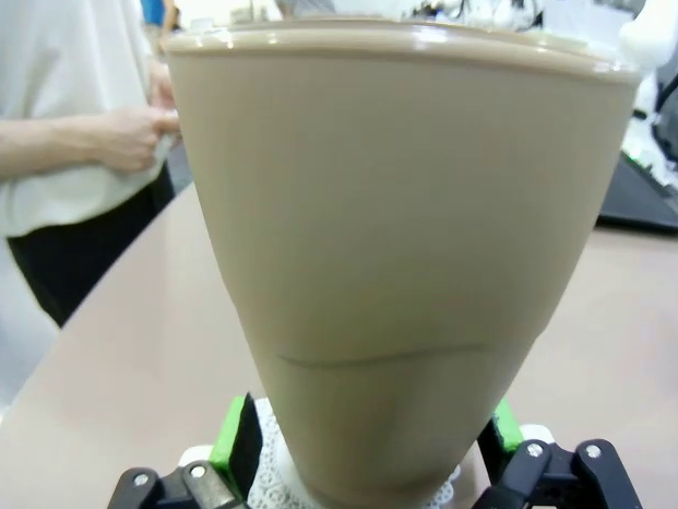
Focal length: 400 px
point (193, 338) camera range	21.4 centimetres.
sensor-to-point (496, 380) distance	8.0 centimetres.
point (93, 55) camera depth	39.4 centimetres.
